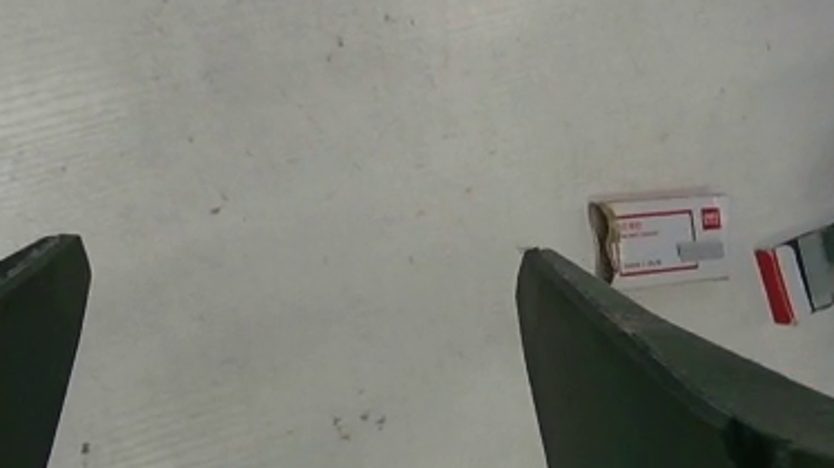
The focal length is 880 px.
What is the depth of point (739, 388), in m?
0.085
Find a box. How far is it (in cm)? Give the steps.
Position in the image: (667, 237)
Edges: (656, 191), (665, 284)
Size in the image = sqrt((665 - 656)**2 + (284 - 191)**2) = 93 px
True size ~ 4.1 cm
Depth = focal length * true size / size in the image = 880 * 4.1 / 93 = 38.8 cm
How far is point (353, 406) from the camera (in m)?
0.345
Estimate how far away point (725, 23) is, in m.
0.420
